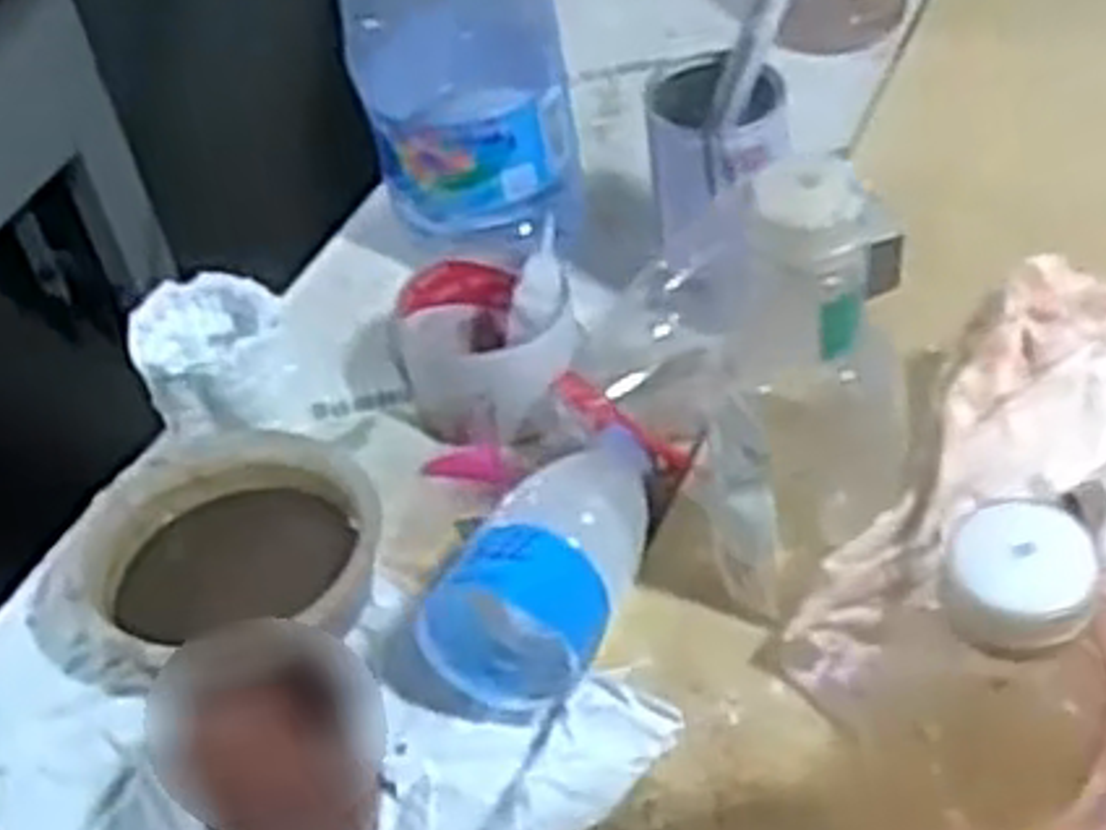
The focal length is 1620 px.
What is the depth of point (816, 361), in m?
0.57
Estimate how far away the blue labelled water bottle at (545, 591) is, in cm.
66.1
